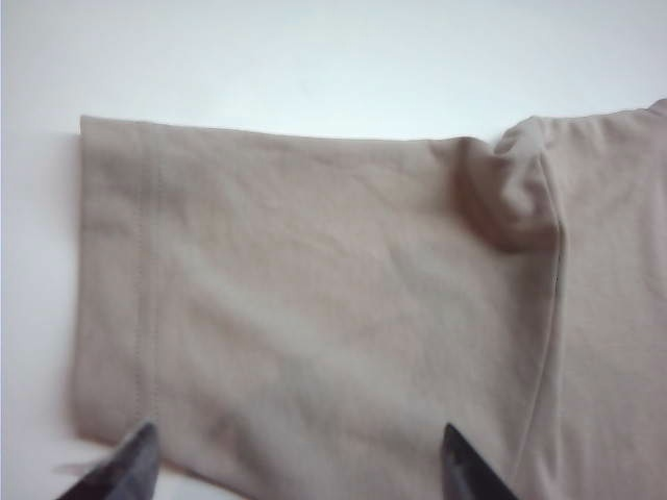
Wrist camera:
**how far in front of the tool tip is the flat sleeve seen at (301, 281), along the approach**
11 cm.

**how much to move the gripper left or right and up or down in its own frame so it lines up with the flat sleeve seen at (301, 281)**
Left: 1 cm and down: 3 cm.

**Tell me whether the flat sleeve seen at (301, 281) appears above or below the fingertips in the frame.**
Above.

